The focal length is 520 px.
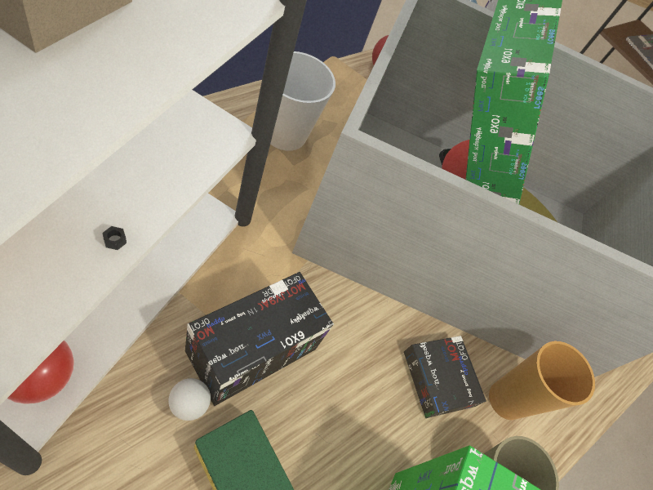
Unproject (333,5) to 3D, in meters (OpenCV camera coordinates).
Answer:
(0.016, -0.567, 1.227)

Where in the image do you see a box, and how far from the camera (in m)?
(511, 94), 0.442 m

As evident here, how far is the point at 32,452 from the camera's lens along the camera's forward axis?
0.433 m

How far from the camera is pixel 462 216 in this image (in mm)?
495

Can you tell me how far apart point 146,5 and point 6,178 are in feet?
0.533

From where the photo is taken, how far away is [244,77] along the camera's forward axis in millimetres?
1247

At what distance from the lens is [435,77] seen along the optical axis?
71.7cm

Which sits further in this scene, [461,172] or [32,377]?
[461,172]

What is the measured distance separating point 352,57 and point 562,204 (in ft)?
1.367

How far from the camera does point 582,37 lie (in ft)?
7.958

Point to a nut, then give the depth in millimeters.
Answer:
[112,233], 420 millimeters

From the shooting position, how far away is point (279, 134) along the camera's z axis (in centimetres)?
69.7

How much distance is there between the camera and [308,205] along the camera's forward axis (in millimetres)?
689

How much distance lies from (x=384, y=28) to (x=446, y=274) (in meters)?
1.731

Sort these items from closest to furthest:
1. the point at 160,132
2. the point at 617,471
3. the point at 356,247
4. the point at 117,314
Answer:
the point at 160,132, the point at 117,314, the point at 356,247, the point at 617,471

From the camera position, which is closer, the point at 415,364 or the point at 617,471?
the point at 415,364

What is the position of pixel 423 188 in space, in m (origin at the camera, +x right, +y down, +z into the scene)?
(0.090, -0.053, 0.483)

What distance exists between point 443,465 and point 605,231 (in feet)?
1.529

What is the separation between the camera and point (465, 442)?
1.901 feet
